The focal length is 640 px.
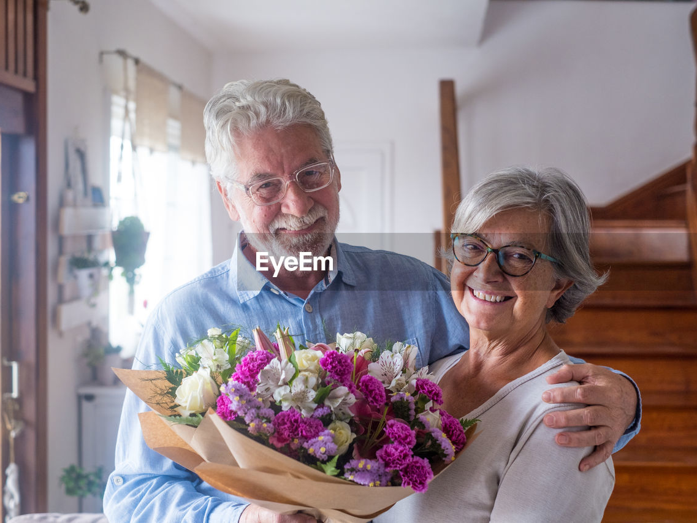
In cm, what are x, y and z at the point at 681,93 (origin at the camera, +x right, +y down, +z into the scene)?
(241, -121, 456)

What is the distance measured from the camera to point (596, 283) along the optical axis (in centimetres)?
106

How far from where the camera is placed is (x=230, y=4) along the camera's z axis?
11.8 ft

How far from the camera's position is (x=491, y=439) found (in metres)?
0.95

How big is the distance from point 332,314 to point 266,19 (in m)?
3.15

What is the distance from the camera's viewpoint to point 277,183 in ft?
3.46

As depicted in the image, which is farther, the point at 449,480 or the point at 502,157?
the point at 502,157

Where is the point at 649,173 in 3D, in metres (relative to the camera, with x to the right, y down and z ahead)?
(2.18, -0.64, 4.59)

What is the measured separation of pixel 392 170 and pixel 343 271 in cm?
354

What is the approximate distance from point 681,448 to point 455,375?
7.12 ft

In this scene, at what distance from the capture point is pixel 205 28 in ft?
13.3

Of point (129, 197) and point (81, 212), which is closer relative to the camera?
point (81, 212)

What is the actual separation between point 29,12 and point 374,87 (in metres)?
2.61

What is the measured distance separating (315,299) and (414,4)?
2952mm

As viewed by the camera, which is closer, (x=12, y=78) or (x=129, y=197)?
(x=12, y=78)

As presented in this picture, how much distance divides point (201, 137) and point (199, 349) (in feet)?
11.2

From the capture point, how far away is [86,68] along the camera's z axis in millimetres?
2821

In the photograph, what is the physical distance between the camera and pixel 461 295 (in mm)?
1047

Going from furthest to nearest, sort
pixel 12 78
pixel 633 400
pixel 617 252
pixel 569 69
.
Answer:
pixel 569 69 → pixel 617 252 → pixel 12 78 → pixel 633 400

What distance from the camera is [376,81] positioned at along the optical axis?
4.60 m

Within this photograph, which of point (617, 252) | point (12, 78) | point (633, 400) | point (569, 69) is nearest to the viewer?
point (633, 400)

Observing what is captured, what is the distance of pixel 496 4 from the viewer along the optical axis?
462 centimetres

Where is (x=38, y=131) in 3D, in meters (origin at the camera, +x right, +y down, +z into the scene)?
(-1.18, -0.50, 2.44)
